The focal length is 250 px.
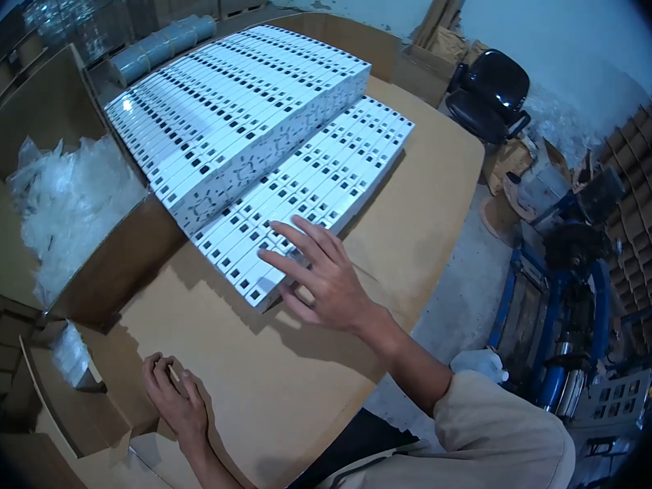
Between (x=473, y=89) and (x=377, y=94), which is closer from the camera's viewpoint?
(x=377, y=94)

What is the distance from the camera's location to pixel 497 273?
4.283 feet

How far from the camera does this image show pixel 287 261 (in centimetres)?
28.5

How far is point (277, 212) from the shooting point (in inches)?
15.01

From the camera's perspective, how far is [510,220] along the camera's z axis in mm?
1461

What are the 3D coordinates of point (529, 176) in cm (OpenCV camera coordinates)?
(143.0, -44.5, 127.4)

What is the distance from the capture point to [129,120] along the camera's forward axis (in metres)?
0.302

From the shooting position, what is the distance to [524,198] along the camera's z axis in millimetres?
1202

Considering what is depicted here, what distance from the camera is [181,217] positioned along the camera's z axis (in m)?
0.296

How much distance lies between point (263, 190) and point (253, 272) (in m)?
0.137

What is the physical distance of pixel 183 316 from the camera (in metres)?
0.368

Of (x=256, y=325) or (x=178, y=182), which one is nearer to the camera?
(x=178, y=182)

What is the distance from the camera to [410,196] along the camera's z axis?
554mm

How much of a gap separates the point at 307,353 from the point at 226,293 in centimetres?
16.8

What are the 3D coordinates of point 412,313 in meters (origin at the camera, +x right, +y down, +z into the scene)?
(0.161, 0.130, 0.434)

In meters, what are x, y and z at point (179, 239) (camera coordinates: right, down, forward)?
(-0.272, -0.005, 0.409)

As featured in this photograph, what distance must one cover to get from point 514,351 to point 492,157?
1361 millimetres

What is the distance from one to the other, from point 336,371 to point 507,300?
139.8 centimetres

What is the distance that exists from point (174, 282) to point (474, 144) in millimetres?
873

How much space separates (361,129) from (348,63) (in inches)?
6.52

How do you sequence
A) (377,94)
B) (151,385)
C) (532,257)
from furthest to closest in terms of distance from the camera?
(532,257)
(377,94)
(151,385)

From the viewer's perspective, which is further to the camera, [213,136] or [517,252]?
[517,252]

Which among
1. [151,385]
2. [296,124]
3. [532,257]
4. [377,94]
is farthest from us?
[532,257]
